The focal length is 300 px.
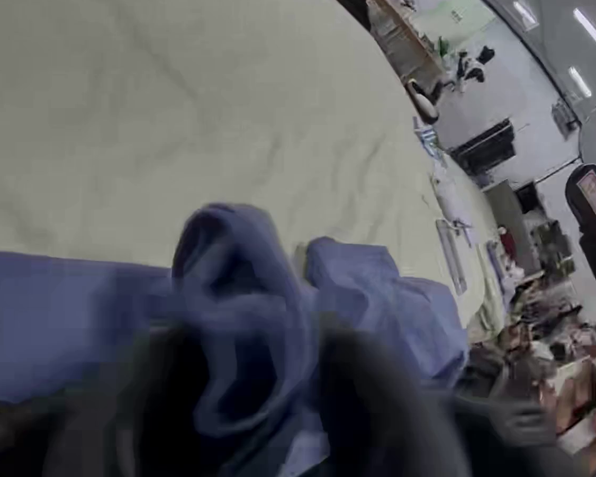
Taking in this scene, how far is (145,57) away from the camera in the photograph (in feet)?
0.593

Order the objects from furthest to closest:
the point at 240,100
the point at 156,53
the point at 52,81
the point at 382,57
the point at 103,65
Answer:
the point at 382,57, the point at 240,100, the point at 156,53, the point at 103,65, the point at 52,81

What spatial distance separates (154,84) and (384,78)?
2.763 feet

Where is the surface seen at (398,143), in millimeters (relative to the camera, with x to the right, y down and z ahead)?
(219, -193, 602)

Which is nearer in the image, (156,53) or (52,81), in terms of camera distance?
(52,81)

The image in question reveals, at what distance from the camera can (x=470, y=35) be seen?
3.623 meters

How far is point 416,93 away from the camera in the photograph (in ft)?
11.638

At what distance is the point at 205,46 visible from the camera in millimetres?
238

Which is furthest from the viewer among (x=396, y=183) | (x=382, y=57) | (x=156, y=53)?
(x=382, y=57)

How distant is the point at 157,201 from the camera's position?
0.529 feet

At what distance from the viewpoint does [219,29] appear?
0.876 ft

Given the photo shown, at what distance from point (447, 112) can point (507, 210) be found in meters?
2.109

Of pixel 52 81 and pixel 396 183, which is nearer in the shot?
pixel 52 81

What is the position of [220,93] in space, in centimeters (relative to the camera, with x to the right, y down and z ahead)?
(-6.5, -12.4, 23.2)

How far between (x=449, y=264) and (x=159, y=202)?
0.566 metres

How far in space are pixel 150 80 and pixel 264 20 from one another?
286 mm

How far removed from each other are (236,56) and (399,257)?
31.6 centimetres

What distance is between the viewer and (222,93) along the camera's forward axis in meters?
0.235

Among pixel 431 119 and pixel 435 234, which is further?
pixel 431 119

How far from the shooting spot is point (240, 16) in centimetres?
31.8

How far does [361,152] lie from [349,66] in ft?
0.984

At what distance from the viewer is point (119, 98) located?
6.16 inches

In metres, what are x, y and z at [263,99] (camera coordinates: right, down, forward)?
(-0.032, -0.139, 0.279)
